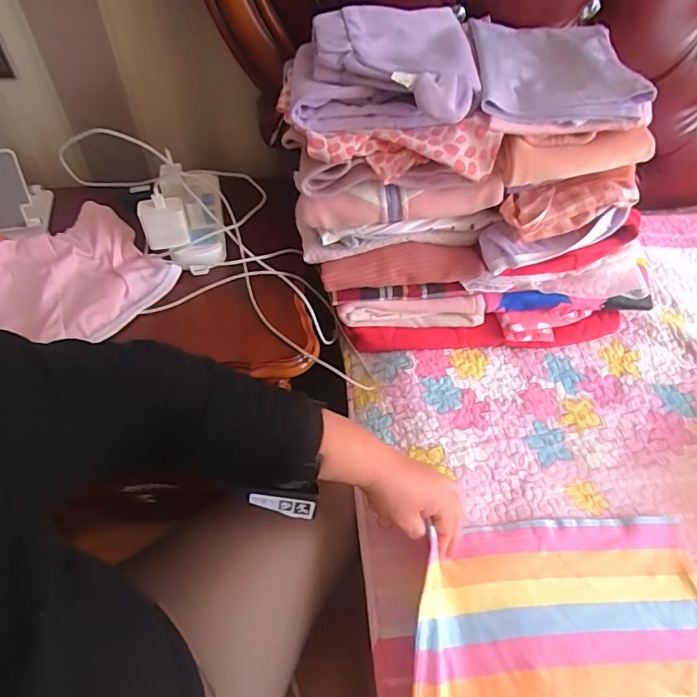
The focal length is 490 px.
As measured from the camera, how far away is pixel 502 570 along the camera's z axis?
1.671 ft

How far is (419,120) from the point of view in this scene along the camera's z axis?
0.51 metres

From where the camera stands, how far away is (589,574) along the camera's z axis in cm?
50.9

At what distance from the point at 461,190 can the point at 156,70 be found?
732 mm

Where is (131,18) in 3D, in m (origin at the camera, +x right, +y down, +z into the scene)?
(-0.357, -0.540, 0.820)

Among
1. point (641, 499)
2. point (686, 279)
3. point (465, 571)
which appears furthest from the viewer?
point (686, 279)

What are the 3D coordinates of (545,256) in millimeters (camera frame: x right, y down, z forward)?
(222, -103, 569)

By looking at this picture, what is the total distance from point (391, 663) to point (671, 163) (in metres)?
0.85

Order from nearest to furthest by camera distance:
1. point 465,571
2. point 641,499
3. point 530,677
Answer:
point 530,677 < point 465,571 < point 641,499

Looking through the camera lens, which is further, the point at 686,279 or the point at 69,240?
the point at 686,279

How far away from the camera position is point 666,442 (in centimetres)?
61.6

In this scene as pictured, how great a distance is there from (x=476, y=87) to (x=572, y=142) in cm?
11.8

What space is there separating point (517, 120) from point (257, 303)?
0.34m

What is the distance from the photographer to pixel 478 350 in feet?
2.22

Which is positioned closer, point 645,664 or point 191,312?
point 645,664

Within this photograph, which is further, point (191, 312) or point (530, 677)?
point (191, 312)

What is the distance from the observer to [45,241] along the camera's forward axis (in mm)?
605

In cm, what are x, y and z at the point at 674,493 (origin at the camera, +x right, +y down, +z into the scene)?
(37.6, 16.8, 57.6)

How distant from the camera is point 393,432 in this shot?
0.61 m

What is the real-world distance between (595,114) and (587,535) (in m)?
0.43

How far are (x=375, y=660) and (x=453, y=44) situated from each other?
2.118 ft

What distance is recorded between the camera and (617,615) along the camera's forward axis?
1.595 ft

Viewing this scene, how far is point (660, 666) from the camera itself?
0.46 metres
